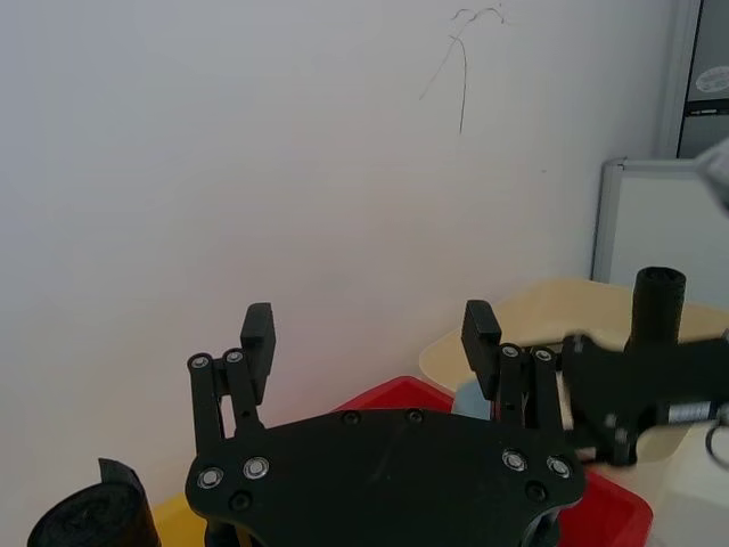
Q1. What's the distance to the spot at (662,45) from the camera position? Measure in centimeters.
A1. The camera is 79.1 centimeters from the spot at (662,45).

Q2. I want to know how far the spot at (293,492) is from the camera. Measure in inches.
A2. Roughly 3.9 inches from the viewpoint.

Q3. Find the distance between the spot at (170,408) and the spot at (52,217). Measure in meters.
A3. Estimated: 0.186 meters.

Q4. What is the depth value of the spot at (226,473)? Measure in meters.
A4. The depth is 0.105 meters.

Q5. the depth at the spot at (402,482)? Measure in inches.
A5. I'd say 4.0 inches.

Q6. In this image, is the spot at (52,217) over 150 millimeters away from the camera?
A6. yes

